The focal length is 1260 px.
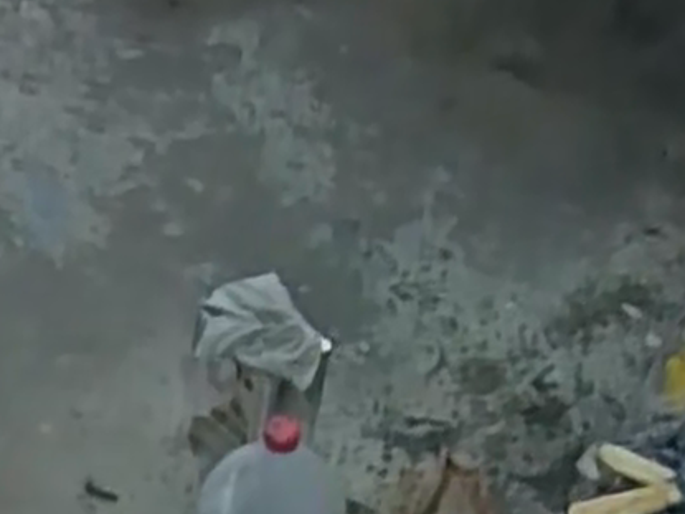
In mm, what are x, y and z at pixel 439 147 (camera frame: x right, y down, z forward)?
(170, -191, 2222)

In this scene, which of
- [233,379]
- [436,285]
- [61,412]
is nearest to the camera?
[233,379]

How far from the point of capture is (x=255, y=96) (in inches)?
93.71

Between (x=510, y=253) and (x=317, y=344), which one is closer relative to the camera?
(x=317, y=344)

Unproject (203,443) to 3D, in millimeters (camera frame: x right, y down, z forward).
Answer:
(-180, 242, 1624)

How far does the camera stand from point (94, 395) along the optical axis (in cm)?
174.3

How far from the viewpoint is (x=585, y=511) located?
0.723 m

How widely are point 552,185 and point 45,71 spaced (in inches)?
37.54

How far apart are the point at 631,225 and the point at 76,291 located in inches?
36.96

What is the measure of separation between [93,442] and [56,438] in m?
0.049

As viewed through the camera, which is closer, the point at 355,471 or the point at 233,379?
the point at 233,379

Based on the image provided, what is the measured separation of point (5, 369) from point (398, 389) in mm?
566

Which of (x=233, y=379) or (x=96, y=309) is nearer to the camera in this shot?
(x=233, y=379)

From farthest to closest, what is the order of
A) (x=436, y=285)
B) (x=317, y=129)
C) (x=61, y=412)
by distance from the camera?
(x=317, y=129) → (x=436, y=285) → (x=61, y=412)

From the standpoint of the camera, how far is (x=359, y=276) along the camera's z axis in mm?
2033

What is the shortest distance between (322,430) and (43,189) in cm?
65.1

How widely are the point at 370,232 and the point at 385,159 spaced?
17.6 cm

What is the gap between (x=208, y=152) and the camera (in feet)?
7.129

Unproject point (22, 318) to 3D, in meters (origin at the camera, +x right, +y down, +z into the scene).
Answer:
(-0.472, 0.090, 1.826)

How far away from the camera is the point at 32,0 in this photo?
2.428 m

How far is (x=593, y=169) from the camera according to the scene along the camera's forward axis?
223.3cm

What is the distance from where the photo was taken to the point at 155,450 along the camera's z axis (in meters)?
1.699

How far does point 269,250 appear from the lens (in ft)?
6.625
